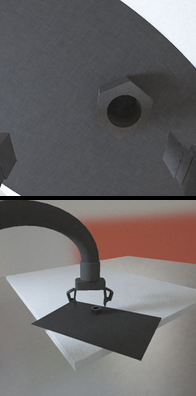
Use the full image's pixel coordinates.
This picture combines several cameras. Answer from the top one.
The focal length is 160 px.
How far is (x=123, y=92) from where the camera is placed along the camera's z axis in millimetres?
110

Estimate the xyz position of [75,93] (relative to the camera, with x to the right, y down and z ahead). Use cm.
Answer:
(-1.8, -0.4, 13.2)

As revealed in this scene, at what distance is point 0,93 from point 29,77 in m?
0.035

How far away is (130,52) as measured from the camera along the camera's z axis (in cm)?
12.2

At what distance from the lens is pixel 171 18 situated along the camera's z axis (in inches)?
4.45

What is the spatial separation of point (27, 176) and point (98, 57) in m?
0.151

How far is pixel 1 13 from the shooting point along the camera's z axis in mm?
111

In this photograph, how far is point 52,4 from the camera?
11.0 cm

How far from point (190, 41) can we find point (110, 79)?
0.077 meters

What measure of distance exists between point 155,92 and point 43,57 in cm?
9.6

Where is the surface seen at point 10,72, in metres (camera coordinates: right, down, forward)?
(-0.076, -0.022, 0.127)

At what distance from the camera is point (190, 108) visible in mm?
135

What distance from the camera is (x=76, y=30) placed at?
117 mm

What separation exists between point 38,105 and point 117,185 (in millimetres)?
120

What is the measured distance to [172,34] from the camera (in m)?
0.117

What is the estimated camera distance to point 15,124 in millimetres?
142

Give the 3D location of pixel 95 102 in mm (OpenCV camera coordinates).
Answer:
(-2, 4, 134)
